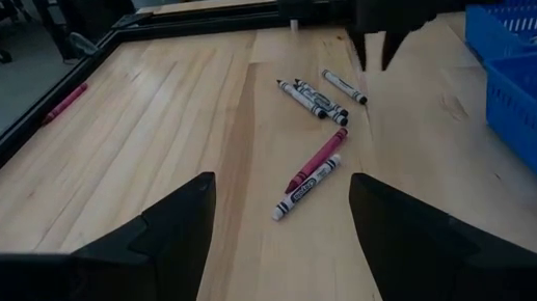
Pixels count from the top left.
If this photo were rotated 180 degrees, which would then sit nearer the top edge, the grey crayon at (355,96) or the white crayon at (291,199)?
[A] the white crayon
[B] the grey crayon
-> A
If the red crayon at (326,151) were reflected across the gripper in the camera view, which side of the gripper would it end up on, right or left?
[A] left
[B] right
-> A
